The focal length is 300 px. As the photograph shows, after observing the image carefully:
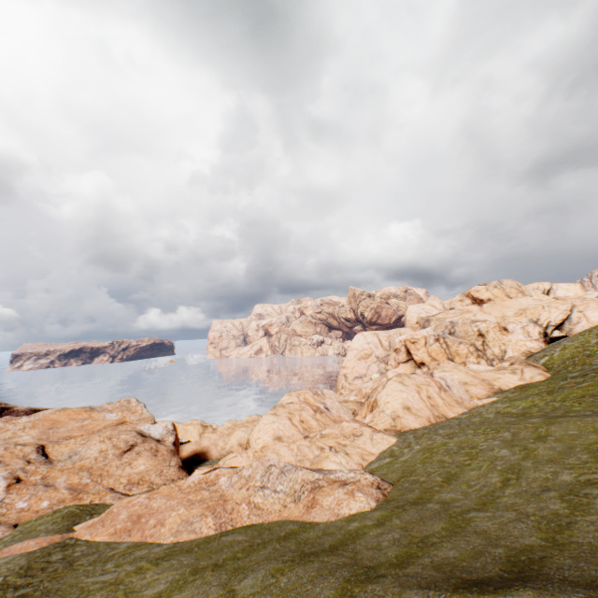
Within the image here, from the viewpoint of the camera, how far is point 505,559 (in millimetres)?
8016

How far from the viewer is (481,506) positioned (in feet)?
41.8

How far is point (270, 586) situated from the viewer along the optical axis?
9047 millimetres

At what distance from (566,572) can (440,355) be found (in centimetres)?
7189

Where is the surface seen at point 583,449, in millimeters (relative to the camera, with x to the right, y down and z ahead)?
(14935, 7921, 15695)

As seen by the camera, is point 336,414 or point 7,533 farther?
point 336,414

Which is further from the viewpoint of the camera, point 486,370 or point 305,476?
point 486,370

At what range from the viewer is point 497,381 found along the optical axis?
47625 millimetres

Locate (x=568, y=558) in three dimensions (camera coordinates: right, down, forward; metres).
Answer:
(6.71, 6.46, 7.45)

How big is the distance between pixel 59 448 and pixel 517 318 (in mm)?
88874

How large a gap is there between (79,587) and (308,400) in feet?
160

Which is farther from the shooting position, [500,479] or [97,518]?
[97,518]

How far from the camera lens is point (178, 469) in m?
31.0

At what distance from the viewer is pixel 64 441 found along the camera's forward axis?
108ft

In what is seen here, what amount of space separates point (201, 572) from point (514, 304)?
293ft

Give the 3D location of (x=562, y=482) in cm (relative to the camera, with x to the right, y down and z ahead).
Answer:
(1158, 805, 1312)

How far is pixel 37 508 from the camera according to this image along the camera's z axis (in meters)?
22.6

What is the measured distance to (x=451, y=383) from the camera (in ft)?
140

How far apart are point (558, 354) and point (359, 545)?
203 feet

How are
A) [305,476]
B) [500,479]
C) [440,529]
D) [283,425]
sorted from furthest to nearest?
1. [283,425]
2. [305,476]
3. [500,479]
4. [440,529]

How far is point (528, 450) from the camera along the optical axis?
17.6m

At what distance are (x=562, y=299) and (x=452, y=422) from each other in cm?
6170

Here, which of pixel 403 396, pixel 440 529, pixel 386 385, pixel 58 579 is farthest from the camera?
pixel 386 385
